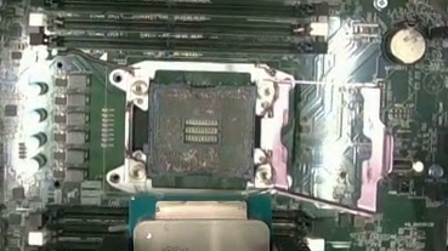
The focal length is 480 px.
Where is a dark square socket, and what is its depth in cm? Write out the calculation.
Pixel: (198, 133)
Edge pixels: (150, 130), (254, 132)
Apparent span = √((254 - 150)² + (132 - 130)²) = 104 px
Physical span ≈ 5.8 cm
Distance from the camera = focal length · physical span / apparent span = 480 · 5.8 / 104 = 26.8 cm
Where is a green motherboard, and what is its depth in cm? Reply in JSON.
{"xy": [4, 124], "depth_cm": 26.9}
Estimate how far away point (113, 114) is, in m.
0.269
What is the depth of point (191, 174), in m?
0.268
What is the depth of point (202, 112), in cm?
26.8
